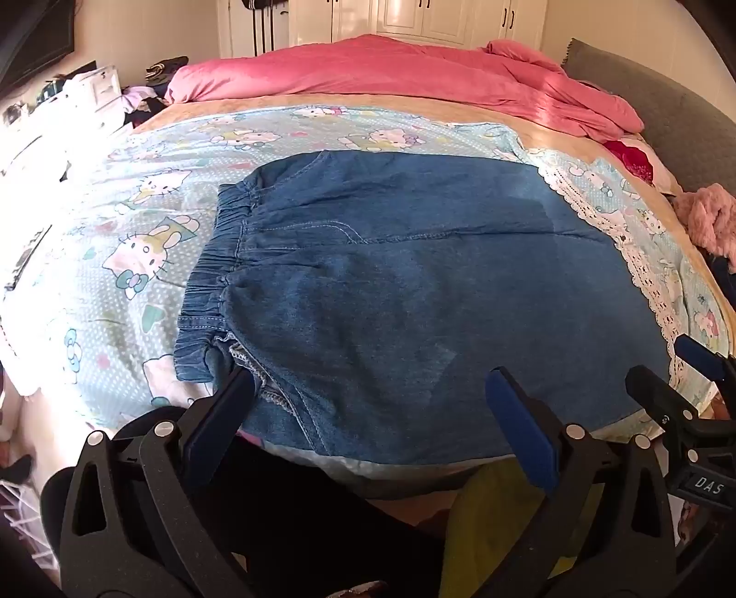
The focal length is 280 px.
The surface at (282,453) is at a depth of 15.6 cm.
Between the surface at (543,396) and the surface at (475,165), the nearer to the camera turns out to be the surface at (543,396).
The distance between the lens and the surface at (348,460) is 15.4 cm.
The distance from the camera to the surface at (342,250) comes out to 21.5 cm.
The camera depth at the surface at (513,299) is 20.2 cm.
